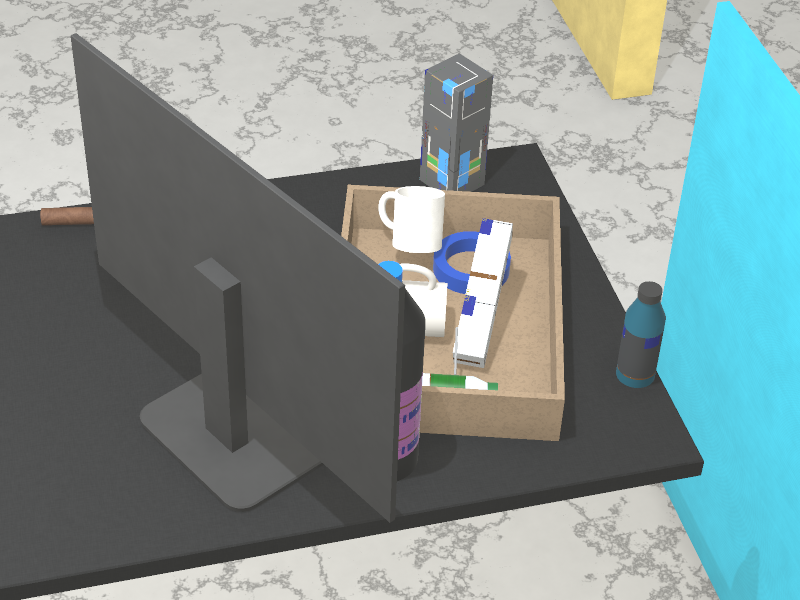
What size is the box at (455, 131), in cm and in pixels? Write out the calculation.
True size ≈ 19.8 cm
Edges: (452, 190), (460, 54)
Size in the image = √((460 - 452)² + (190 - 54)²) = 136 px
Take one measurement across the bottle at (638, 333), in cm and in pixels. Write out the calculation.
True size ≈ 4.8 cm
Edges: (623, 331), (661, 337)
Size in the image = √((661 - 623)² + (337 - 331)²) = 38 px
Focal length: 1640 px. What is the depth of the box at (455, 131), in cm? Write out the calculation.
Depth = focal length · true size / size in the image = 1640 · 19.8 / 136 = 238.8 cm
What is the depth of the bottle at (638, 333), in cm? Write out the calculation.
Depth = focal length · true size / size in the image = 1640 · 4.8 / 38 = 207.2 cm
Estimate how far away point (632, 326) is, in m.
2.079
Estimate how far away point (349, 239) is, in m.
2.277
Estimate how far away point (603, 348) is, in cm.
219.6
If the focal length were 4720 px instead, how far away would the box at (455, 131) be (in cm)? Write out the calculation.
Depth = focal length · true size / size in the image = 4720 · 19.8 / 136 = 687.2 cm
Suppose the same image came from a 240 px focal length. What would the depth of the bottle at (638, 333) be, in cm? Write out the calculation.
Depth = focal length · true size / size in the image = 240 · 4.8 / 38 = 30.3 cm
